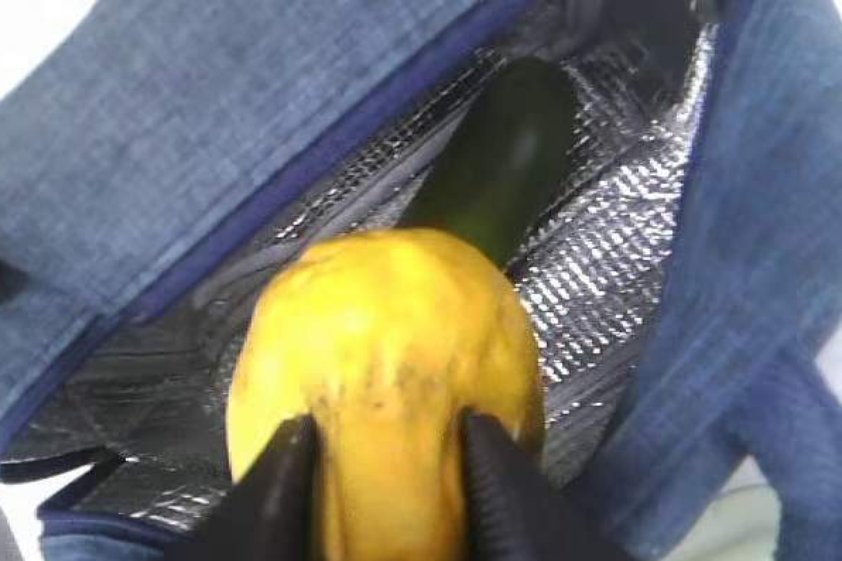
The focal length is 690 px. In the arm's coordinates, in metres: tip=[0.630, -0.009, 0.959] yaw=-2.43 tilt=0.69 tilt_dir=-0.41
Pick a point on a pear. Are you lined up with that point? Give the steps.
Pear: pixel (383, 410)
Where the gripper would land if it went straight down: (386, 458)
Offset right in the image ≈ 0.005 m
Offset up in the image ≈ 0.007 m
Image right, in the arm's axes = (cos(yaw), sin(yaw)) = (cos(-2.43), sin(-2.43)) = (-0.757, -0.653)
Image up, in the arm's axes = (-sin(yaw), cos(yaw)) = (0.653, -0.757)
Move = offset right × image right + offset up × image up = 0.005 × (-0.757, -0.653) + 0.007 × (0.653, -0.757) = (0.001, -0.009) m
New position = tip + move = (0.630, -0.009) + (0.001, -0.009) = (0.631, -0.018) m
Length of the move = √(0.001² + (-0.009)²) = 0.009 m
Lined up (within 0.02 m)? 0.009 < 0.02, so yes
